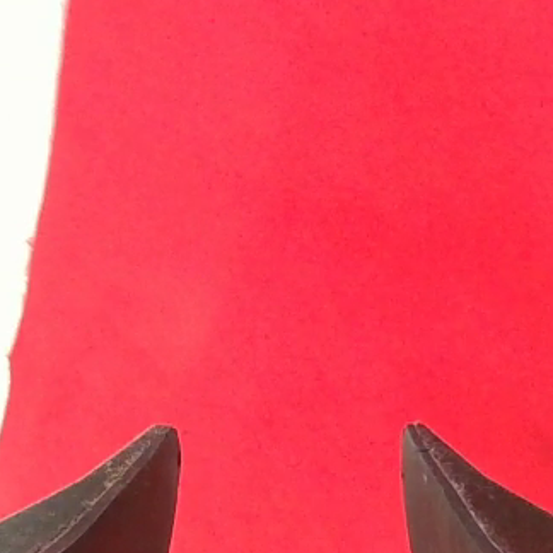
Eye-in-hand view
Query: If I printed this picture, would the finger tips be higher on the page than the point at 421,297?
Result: No.
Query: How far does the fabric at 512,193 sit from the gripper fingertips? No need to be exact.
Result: Around 11 cm, I'd say.
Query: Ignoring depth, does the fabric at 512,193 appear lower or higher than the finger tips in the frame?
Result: In the frame, the fabric at 512,193 appears higher than the finger tips.
